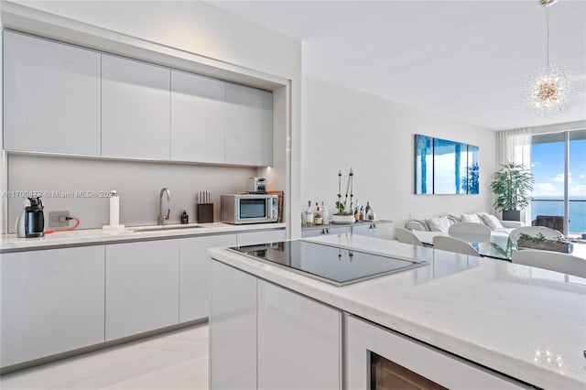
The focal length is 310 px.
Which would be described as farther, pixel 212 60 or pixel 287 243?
pixel 212 60

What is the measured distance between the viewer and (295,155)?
3104 millimetres

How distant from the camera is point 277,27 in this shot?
112 inches

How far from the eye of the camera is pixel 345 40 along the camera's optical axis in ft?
10.1

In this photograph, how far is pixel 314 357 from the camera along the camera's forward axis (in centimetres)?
90

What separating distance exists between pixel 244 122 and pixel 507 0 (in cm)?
240

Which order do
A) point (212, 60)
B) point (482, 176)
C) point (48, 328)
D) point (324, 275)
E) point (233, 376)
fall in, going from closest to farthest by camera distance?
1. point (324, 275)
2. point (233, 376)
3. point (48, 328)
4. point (212, 60)
5. point (482, 176)

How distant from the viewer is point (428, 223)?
5031mm

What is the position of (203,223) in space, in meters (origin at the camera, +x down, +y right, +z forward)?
(0.28, -0.85, 2.96)

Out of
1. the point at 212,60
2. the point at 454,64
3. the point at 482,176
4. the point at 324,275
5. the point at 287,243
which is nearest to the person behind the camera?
the point at 324,275

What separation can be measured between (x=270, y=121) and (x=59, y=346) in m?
2.48

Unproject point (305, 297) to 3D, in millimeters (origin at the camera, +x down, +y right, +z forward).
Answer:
(309, 37, 941)

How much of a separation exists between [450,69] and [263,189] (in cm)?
270

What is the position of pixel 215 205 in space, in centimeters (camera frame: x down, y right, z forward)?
(11, -79, 317)

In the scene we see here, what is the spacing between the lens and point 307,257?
129 centimetres

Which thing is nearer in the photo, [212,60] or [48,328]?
[48,328]

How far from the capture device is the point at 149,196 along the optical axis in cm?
279

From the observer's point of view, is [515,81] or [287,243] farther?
[515,81]

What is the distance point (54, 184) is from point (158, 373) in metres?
1.61

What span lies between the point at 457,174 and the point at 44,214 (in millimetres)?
6507

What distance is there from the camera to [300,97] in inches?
124

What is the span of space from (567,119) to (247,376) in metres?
7.97

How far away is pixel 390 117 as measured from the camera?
506 cm
